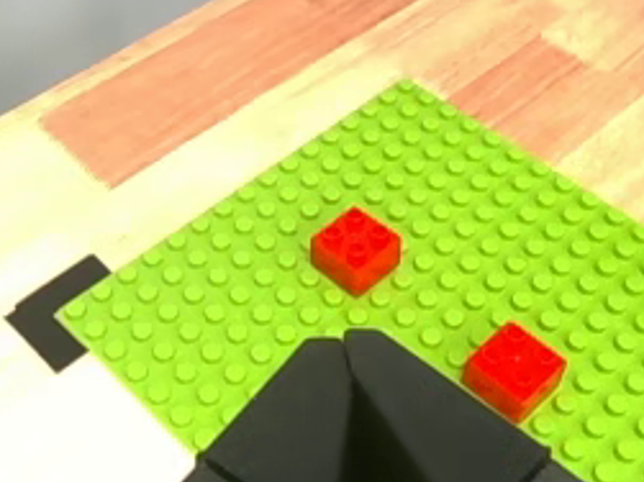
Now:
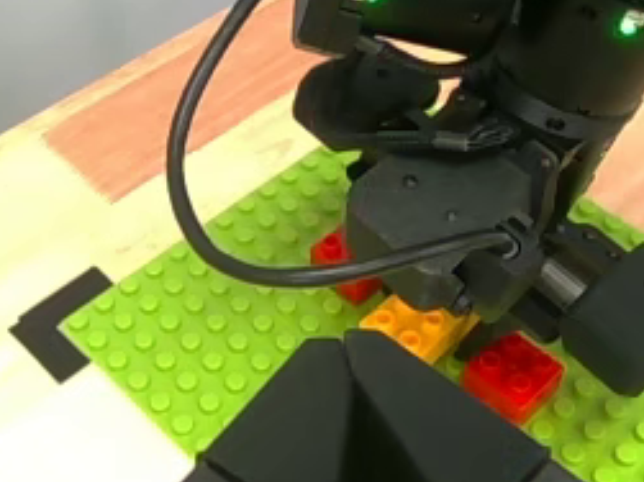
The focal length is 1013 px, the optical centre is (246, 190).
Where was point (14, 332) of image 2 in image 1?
[10, 319]
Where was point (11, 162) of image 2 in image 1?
[7, 147]
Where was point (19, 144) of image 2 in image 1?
[15, 129]
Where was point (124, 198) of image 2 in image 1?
[122, 185]
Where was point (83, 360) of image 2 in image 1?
[80, 349]
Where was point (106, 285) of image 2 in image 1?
[104, 274]
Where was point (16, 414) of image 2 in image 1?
[12, 403]
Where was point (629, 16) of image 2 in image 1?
moved
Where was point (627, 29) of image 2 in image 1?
moved
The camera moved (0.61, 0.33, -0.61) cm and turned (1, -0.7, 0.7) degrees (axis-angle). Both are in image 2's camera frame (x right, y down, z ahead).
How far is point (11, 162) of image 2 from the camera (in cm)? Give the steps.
In image 1: (7, 147)
Lens distortion: small
With the camera's turn undone = (7, 147) rotated by (-1, 0.7, -0.7) degrees = (20, 168)
Parallax in x = 20 - 11 = 9 px, too small to triangulate
Depth ≈ 58.1 cm
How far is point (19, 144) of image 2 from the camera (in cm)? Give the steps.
In image 1: (15, 129)
Lens distortion: small
With the camera's turn undone = (15, 129) rotated by (-1, 0.7, -0.7) degrees = (28, 150)
Parallax in x = 28 - 19 = 9 px, too small to triangulate
Depth ≈ 59.2 cm
